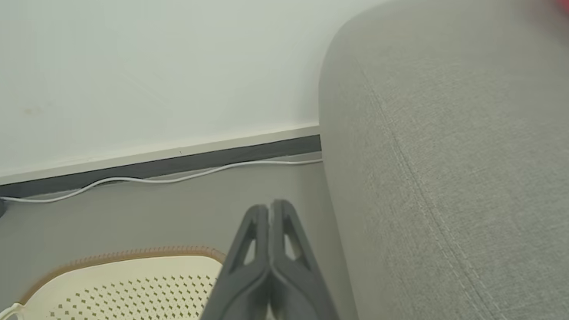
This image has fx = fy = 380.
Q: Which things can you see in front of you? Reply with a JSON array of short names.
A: ["white wall", "dark skirting", "white cable", "grey floor", "grey fabric furniture", "cream object with rows of holes", "gripper fingers"]
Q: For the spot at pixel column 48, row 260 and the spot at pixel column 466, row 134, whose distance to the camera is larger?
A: That's the spot at pixel column 48, row 260.
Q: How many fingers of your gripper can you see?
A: You can see two gripper fingers.
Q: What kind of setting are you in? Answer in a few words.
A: Indoors, beside a wall
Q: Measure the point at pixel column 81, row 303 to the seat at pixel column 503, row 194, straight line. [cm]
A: Around 56.0 cm.
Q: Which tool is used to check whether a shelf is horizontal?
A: A spirit level
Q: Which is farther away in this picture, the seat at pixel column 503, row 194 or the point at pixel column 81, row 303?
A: The point at pixel column 81, row 303 lies farther out.
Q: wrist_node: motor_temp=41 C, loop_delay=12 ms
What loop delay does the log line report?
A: 12 ms
